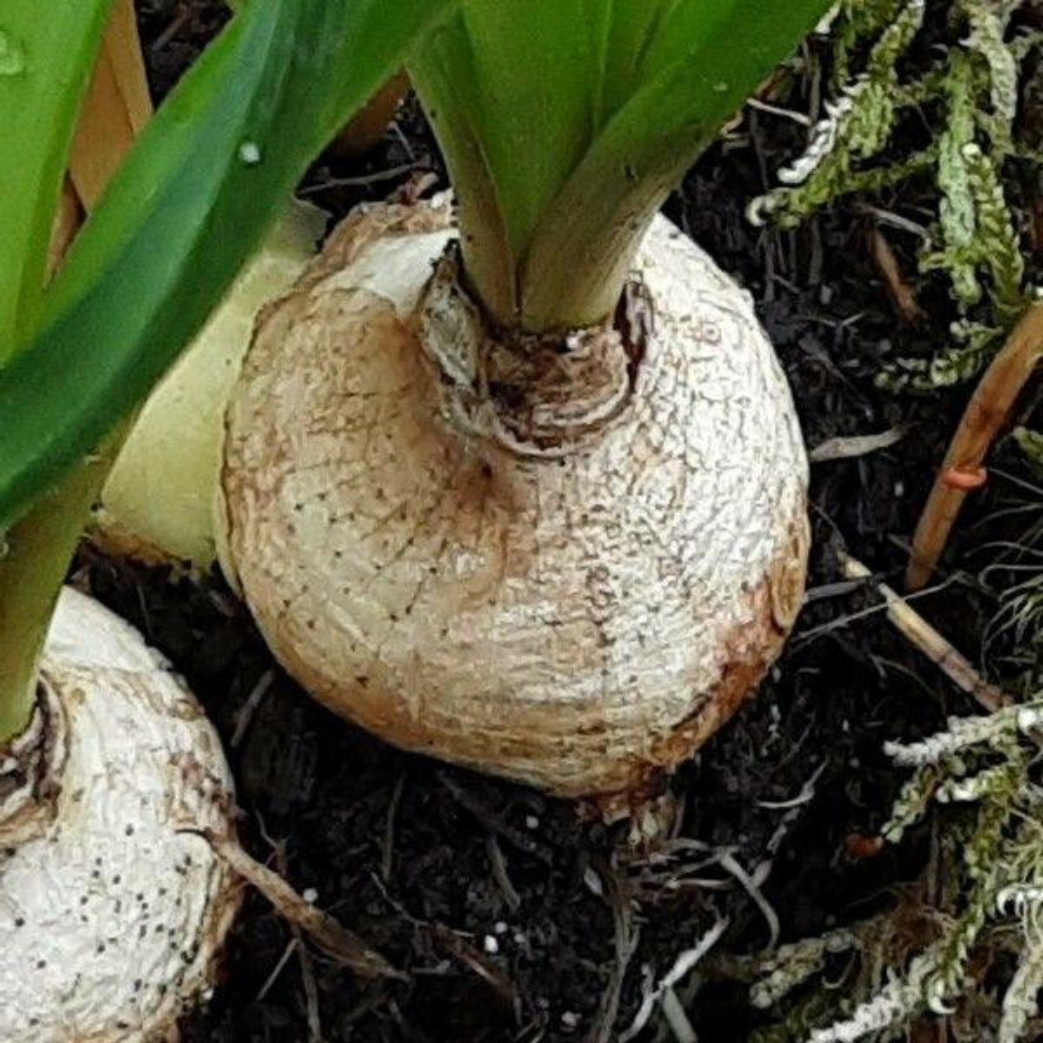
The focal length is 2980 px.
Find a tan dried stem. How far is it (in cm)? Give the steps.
Location: (930, 640)
Edges: (842, 555), (998, 708)
Size in pixels = sqrt((998 - 842)^2 + (708 - 555)^2) = 219 px
Actual size: about 2.0 cm
Depth = focal length * actual size / size in pixels = 2980 * 2.0 / 219 = 27.2 cm
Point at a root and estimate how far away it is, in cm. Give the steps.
Location: (303, 911)
Edges: (192, 831), (402, 979)
Size in pixels = sqrt((402 - 192)^2 + (979 - 831)^2) = 257 px
Actual size: about 2.1 cm
Depth = focal length * actual size / size in pixels = 2980 * 2.1 / 257 = 24.4 cm
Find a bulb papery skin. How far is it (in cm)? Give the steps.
Location: (515, 513)
Edges: (239, 383), (786, 633)
Size in pixels = sqrt((786 - 239)^2 + (633 - 383)^2) = 601 px
Actual size: about 4.8 cm
Depth = focal length * actual size / size in pixels = 2980 * 4.8 / 601 = 23.8 cm
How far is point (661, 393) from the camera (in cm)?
23.5
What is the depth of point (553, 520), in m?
0.232
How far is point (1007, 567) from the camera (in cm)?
27.0
